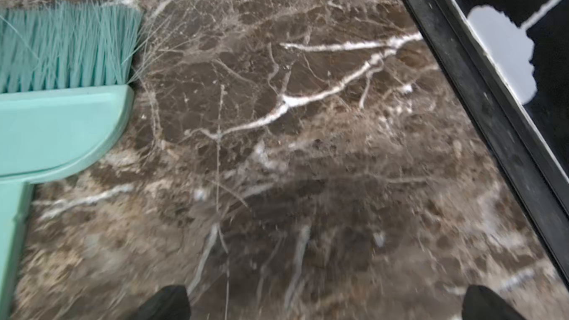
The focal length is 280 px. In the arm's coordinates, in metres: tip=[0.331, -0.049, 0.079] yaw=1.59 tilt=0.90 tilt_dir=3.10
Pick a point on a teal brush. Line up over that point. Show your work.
Teal brush: at (27, 94)
Going straight down, the gripper lands at: (313, 287)
Offset right in the image ~ -0.180 m
Offset up in the image ~ 0.100 m
Image right, in the arm's axes = (cos(yaw), sin(yaw)) = (cos(1.59), sin(1.59)) = (-0.019, 1.000)
Image up, in the arm's axes = (-sin(yaw), cos(yaw)) = (-1.000, -0.019)
Move = offset right * image right + offset up * image up = -0.180 * (-0.019, 1.000) + 0.100 * (-1.000, -0.019) = (-0.097, -0.182) m
New position = tip + move = (0.331, -0.049) + (-0.097, -0.182) = (0.234, -0.231) m
Length of the move = sqrt((-0.097)**2 + (-0.182)**2) = 0.206 m
Lined up before moving (within 0.02 m)? 0.206 >= 0.02, so no
